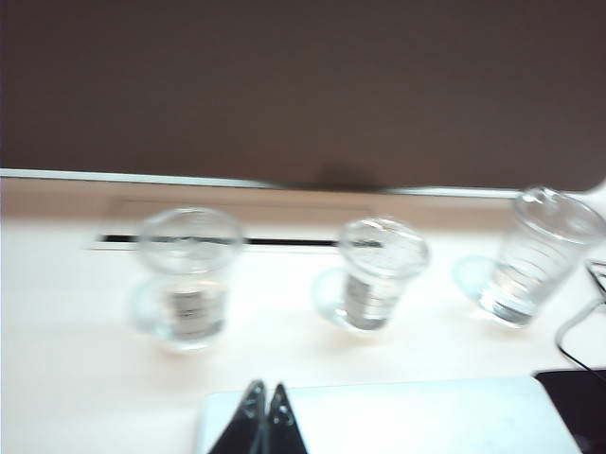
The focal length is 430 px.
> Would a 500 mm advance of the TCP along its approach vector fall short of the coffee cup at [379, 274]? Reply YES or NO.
NO
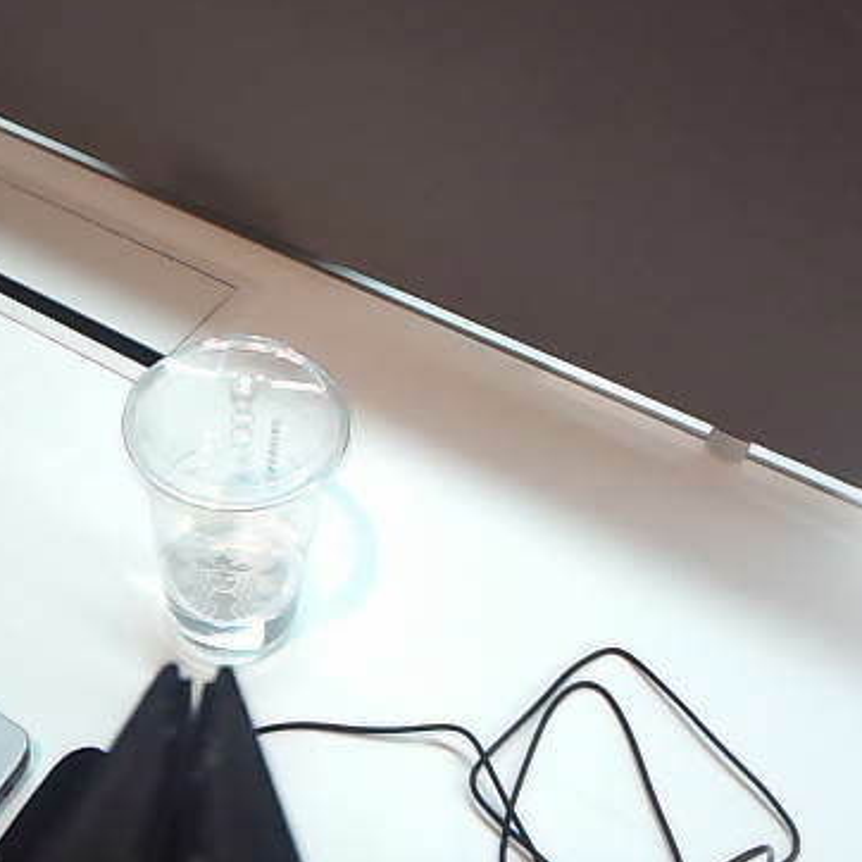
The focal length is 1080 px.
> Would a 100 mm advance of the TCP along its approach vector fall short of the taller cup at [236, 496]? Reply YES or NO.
YES
